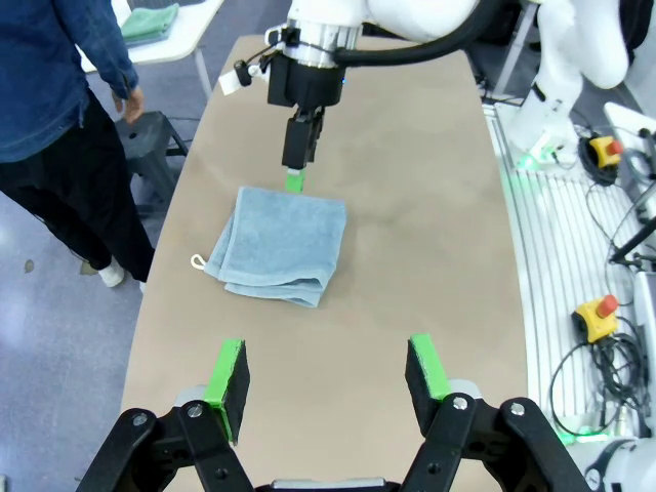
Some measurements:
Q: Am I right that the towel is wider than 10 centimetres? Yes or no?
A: yes
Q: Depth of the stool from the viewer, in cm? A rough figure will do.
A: 132
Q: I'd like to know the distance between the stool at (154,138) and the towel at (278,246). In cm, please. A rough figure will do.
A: 106
